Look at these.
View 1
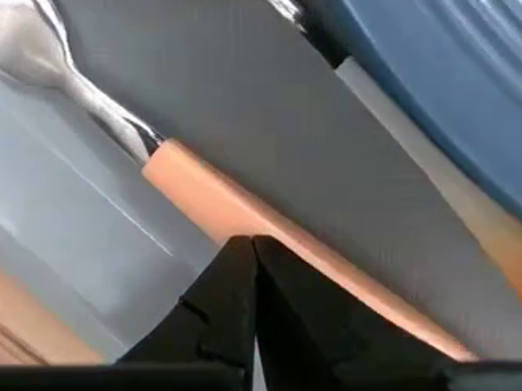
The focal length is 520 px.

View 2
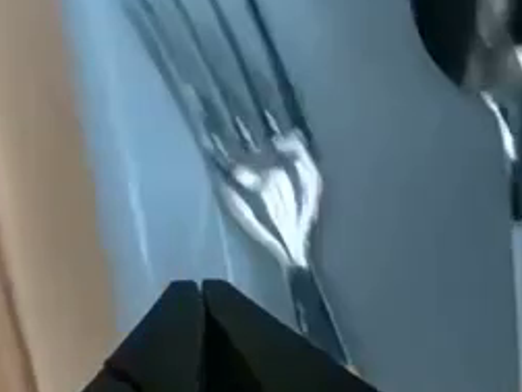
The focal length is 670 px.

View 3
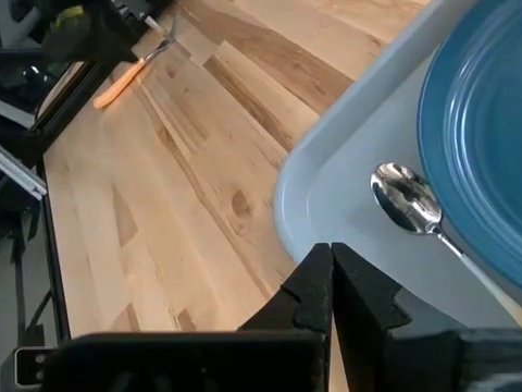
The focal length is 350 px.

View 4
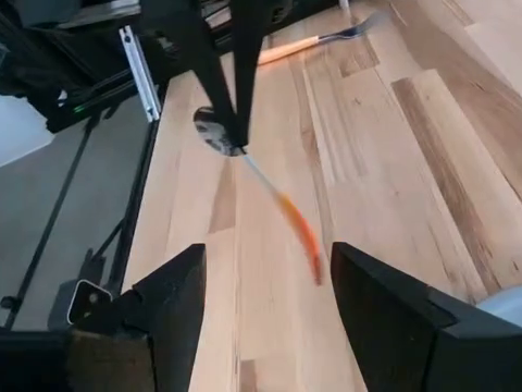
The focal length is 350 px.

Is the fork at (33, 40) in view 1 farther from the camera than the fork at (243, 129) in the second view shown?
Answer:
no
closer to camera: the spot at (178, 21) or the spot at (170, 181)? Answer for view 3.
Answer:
the spot at (170, 181)
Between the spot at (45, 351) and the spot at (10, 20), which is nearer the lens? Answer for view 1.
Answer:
the spot at (10, 20)
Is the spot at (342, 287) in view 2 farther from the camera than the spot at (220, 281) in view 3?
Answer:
no
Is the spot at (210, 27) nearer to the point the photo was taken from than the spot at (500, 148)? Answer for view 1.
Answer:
no
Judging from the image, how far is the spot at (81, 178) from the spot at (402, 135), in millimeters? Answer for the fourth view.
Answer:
2407 millimeters
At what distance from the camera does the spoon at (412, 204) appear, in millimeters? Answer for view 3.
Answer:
214 millimeters
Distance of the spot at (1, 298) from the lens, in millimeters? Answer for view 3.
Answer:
2577 millimeters
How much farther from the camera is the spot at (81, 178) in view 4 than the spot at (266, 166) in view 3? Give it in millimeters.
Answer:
1989 millimeters
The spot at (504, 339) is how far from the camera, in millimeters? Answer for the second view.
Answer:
146 millimeters
